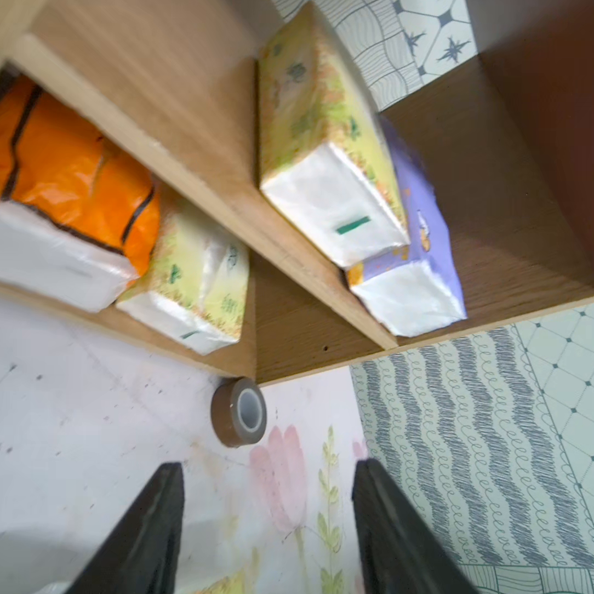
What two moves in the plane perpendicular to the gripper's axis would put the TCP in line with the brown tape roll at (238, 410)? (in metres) Move 0.030m to the left and 0.174m down.
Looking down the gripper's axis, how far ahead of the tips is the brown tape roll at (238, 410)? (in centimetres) I'd say 19.0cm.
